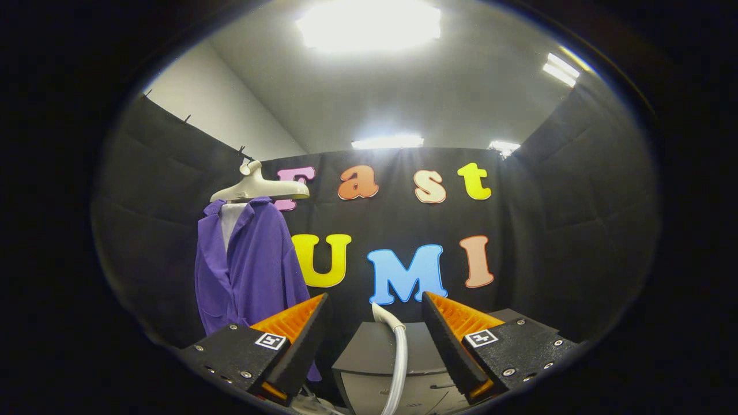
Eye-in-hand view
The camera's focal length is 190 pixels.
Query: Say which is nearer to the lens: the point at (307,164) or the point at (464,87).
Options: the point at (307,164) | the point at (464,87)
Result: the point at (307,164)
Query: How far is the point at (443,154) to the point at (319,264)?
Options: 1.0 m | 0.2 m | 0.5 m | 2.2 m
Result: 1.0 m
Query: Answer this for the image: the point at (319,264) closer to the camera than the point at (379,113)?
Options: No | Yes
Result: Yes
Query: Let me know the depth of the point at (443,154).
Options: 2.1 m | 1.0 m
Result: 1.0 m
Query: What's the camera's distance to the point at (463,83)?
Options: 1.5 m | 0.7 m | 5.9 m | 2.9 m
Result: 1.5 m
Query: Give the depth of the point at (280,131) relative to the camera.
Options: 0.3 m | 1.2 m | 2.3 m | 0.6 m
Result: 2.3 m
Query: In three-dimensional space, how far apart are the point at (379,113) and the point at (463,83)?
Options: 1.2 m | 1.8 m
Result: 1.2 m
